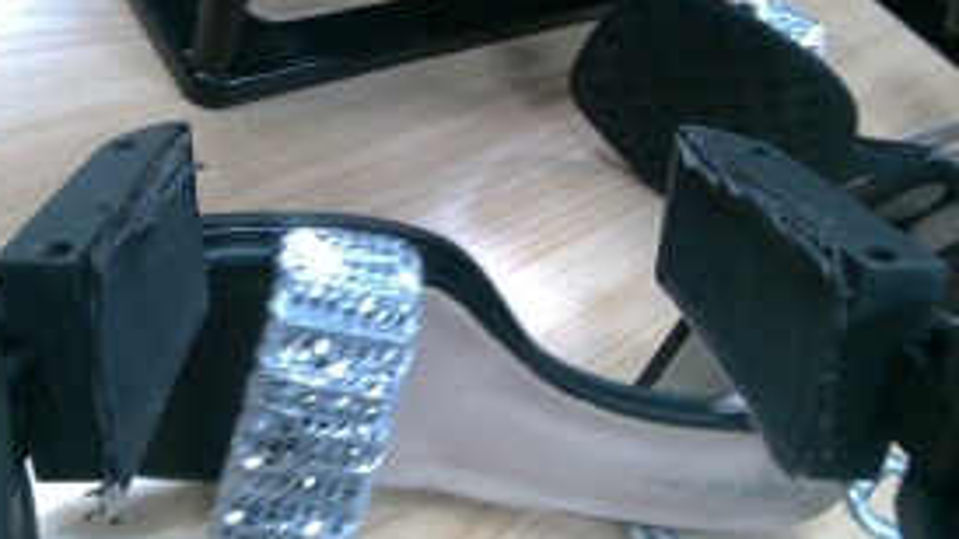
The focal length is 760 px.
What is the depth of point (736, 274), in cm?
9.4
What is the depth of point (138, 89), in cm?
28.9
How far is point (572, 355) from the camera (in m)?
0.279
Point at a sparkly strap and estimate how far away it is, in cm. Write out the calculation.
Pixel: (327, 400)
Opposite edges: (245, 391), (391, 427)
Apparent span = √((391 − 245)² + (427 − 391)²) = 150 px
Physical span ≈ 3.1 cm
Distance from the camera = focal length × physical span / apparent span = 760 × 3.1 / 150 = 15.7 cm
